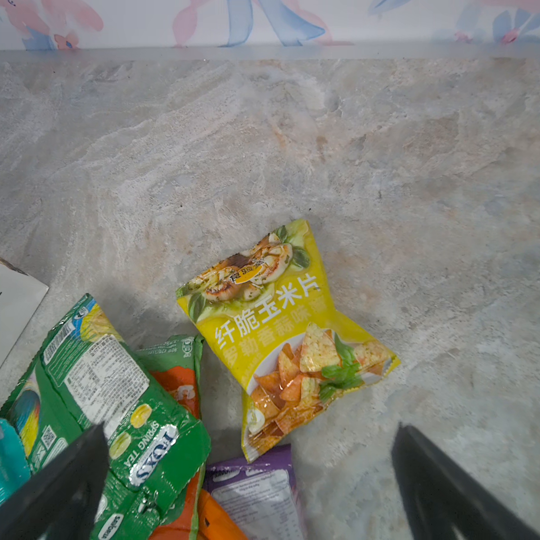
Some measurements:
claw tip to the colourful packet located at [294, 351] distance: 0.121 meters
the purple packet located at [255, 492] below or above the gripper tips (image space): below
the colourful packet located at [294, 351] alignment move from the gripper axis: 0.032 meters to the right, 0.055 meters down
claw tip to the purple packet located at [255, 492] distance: 0.150 meters
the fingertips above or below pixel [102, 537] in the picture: above
